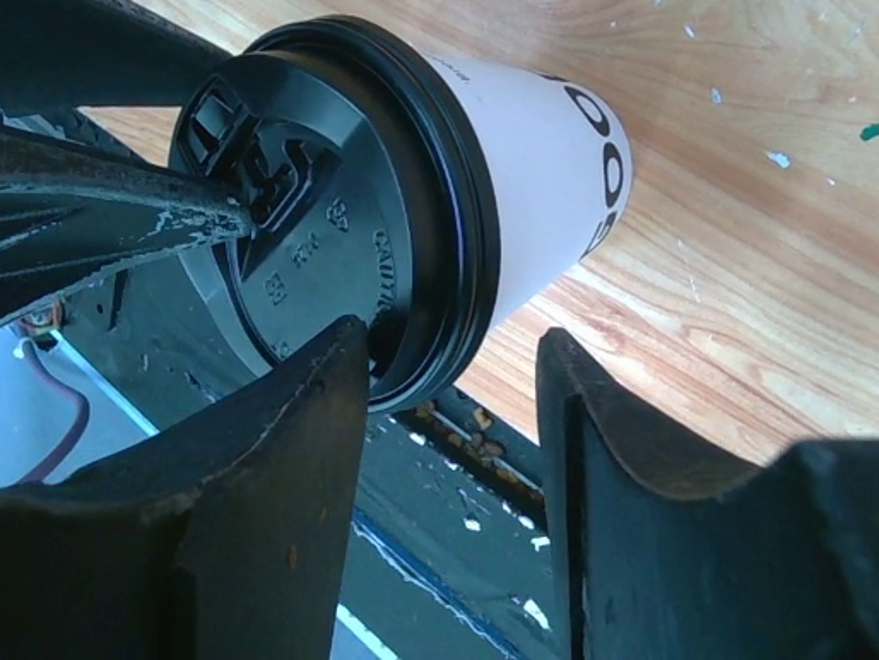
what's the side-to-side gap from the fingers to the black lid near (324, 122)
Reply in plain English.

Relative to the jaws, the side-to-side position of the black lid near (324, 122) is 2.5 cm to the left.

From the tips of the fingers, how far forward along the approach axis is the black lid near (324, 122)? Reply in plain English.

Moving straight along its axis, the tool tip reaches the level of the black lid near (324, 122) after 3.0 cm.

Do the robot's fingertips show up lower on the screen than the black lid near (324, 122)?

Yes.

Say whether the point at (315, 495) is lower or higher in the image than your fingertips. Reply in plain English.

In the image, the point at (315, 495) appears lower than the fingertips.

